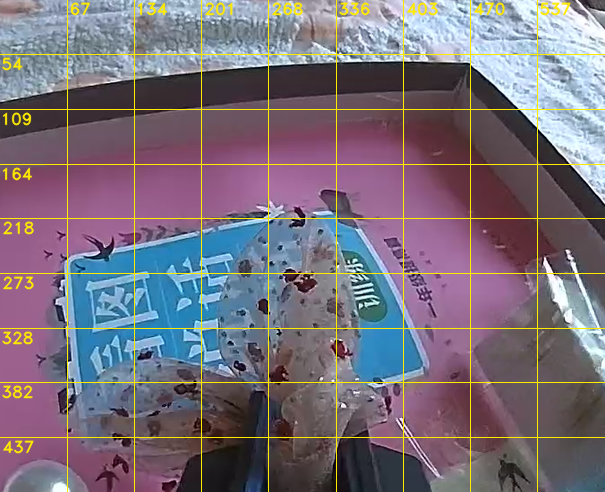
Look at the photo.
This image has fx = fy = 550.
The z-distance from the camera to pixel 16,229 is 210 mm.
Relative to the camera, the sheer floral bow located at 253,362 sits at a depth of 120 mm.
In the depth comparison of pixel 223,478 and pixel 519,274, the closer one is pixel 223,478.
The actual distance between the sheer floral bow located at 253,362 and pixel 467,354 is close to 107 mm.
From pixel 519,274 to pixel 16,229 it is 218 mm.
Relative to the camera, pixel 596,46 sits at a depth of 463 mm.
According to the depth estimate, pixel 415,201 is 253 mm from the camera.
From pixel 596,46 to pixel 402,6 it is 207 mm.
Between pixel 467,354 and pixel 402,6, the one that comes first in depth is pixel 467,354.
